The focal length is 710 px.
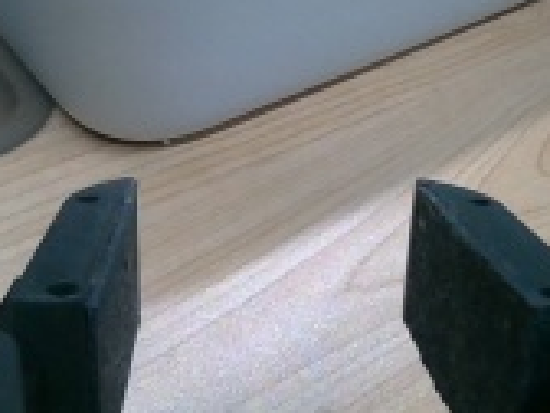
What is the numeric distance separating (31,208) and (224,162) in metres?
0.054

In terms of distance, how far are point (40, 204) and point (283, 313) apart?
0.222ft

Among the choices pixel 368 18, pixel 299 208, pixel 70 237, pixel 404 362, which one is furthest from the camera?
pixel 368 18

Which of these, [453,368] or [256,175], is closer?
[453,368]

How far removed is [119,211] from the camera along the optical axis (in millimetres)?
93

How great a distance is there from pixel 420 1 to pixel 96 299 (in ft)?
0.592

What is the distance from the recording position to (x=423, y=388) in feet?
0.514

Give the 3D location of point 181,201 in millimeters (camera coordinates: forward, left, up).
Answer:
(185, 25, 1)

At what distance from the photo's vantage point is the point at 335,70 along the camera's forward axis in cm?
22.1

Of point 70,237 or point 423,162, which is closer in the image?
point 70,237

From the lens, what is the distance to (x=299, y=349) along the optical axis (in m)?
0.159

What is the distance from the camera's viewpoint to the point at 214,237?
178 mm

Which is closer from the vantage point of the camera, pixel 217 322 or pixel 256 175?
pixel 217 322

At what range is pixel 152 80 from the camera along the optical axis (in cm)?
17.7

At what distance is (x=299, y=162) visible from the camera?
0.661 ft

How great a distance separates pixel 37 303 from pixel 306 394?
9.1 cm

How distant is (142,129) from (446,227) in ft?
0.376

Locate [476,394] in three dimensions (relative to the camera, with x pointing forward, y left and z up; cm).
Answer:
(8.5, -2.3, -2.2)

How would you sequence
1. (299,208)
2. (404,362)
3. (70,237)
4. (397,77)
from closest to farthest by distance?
(70,237)
(404,362)
(299,208)
(397,77)

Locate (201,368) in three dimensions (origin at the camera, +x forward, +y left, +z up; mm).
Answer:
(152, 16, -35)

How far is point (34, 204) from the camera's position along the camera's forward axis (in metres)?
0.177

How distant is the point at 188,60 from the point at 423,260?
98 mm

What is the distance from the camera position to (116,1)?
6.25 inches
